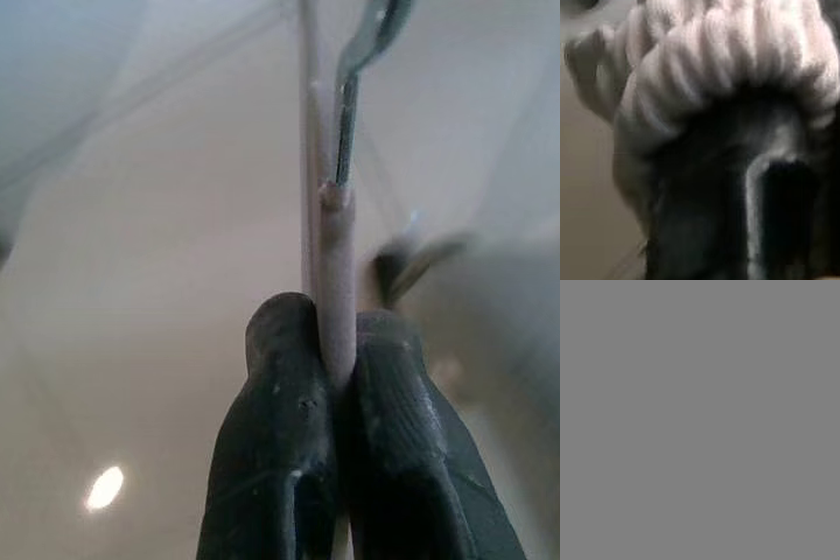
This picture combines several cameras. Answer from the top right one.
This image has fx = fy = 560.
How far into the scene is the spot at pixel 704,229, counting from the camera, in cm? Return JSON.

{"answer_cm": 7.7}

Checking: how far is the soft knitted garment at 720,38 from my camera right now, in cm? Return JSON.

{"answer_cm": 6.4}

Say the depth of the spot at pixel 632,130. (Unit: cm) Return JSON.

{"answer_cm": 6.9}

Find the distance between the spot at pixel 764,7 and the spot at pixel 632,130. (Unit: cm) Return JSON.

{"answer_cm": 2.2}

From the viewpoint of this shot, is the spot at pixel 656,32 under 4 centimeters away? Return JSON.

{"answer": false}

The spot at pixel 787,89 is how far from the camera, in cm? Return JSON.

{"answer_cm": 6.5}

